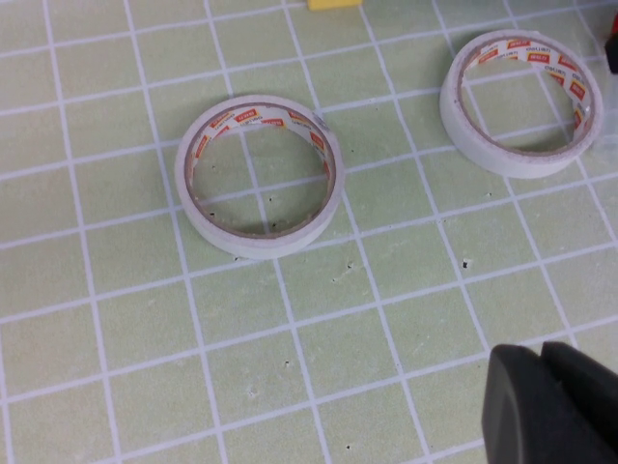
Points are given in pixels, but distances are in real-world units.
(1) What distance is there between point column 82, row 106 and point column 524, row 100? No need to be exact.
Solution: 0.30 m
(2) Point column 70, row 216 is it farther from camera than point column 496, row 87?
Solution: No
(3) How far away does point column 82, row 106 sit from the point where this was shot? No need to be exact.
Solution: 0.38 m
